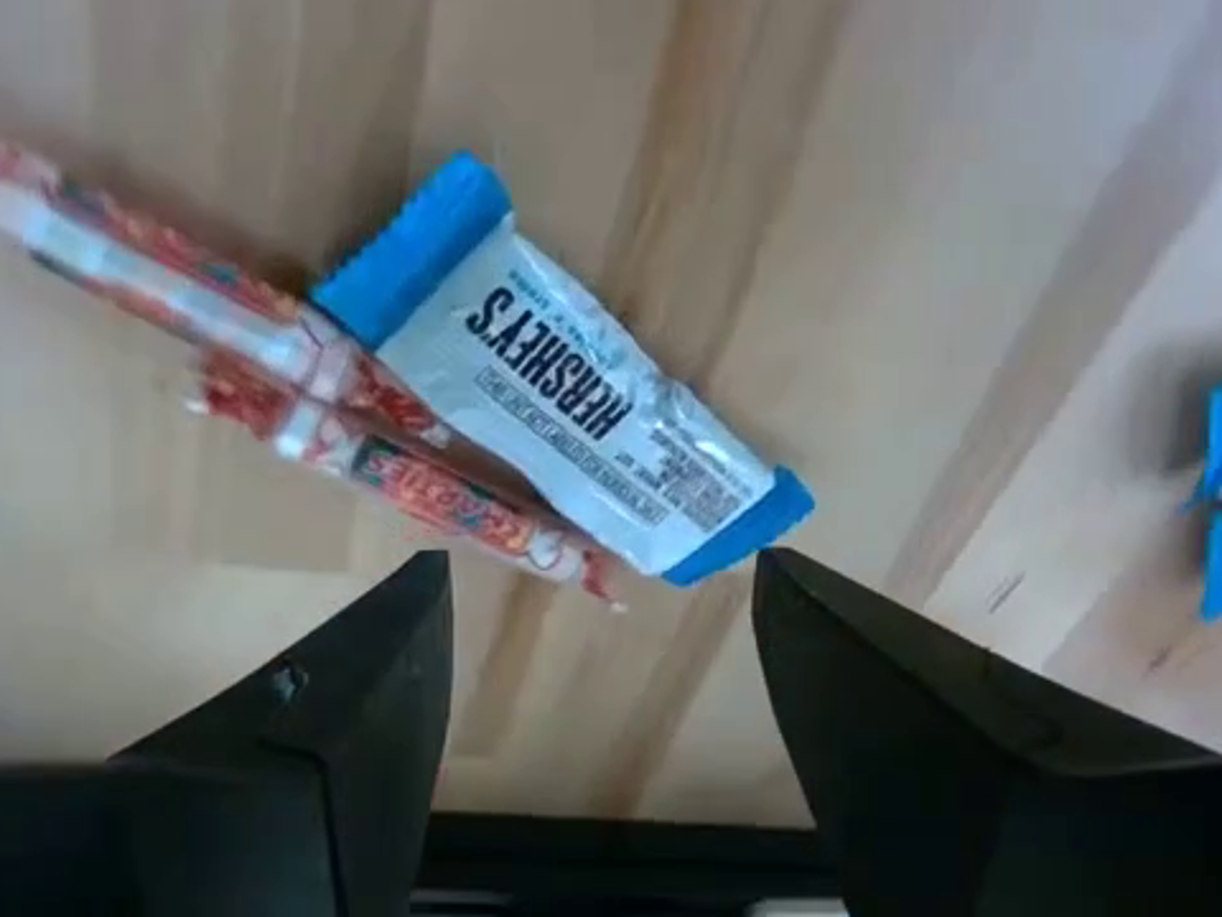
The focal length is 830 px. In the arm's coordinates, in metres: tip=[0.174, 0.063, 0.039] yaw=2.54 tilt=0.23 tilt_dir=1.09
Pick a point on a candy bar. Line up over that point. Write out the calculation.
Candy bar: at (553, 406)
Where the gripper would land: (605, 440)
Offset right in the picture ≈ -0.009 m
Offset up in the picture ≈ 0.007 m
Picture right, in the arm's axes = (cos(yaw), sin(yaw)) = (cos(2.54), sin(2.54)) = (-0.824, 0.566)
Picture up, in the arm's axes = (-sin(yaw), cos(yaw)) = (-0.566, -0.824)
Move = offset right · picture right + offset up · picture up = -0.009 · (-0.824, 0.566) + 0.007 · (-0.566, -0.824) = (0.003, -0.011) m
Goal = tip + move = (0.174, 0.063) + (0.003, -0.011) = (0.177, 0.052) m
Distance to move = √(0.003² + (-0.011)²) = 0.011 m
Lined up to begin with (within 0.02 m)? 0.011 < 0.02, so yes
